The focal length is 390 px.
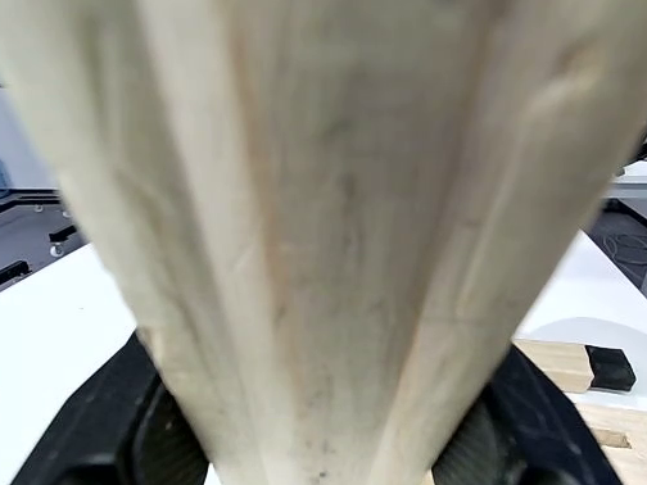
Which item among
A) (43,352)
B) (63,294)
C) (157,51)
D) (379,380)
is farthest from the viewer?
(63,294)

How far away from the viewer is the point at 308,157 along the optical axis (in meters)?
0.04

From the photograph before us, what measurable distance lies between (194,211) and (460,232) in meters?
0.03

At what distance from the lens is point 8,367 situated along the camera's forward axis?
1.130 ft

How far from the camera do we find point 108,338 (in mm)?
378

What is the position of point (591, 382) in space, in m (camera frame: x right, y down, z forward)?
(0.196, 0.103, 0.281)

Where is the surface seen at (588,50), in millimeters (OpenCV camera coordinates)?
(23, -17, 34)

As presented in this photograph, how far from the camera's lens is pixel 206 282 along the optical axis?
47 millimetres

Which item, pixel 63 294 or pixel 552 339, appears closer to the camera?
pixel 552 339

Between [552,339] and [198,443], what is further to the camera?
[552,339]

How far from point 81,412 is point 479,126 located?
64 mm

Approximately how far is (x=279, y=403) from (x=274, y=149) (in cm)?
3.8

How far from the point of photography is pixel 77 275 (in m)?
0.50

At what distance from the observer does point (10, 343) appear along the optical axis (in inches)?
14.83

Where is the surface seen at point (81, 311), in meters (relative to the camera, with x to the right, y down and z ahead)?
(-0.259, 0.074, 0.422)

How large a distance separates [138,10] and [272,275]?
0.090 feet

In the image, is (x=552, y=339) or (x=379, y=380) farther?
(x=552, y=339)

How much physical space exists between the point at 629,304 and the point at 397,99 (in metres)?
0.47

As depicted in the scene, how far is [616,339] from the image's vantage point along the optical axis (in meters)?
0.34

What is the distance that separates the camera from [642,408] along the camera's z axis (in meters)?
0.27

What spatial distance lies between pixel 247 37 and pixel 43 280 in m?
0.58

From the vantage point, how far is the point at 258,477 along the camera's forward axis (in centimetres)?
6.9

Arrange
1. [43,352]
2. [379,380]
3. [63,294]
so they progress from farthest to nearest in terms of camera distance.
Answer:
1. [63,294]
2. [43,352]
3. [379,380]
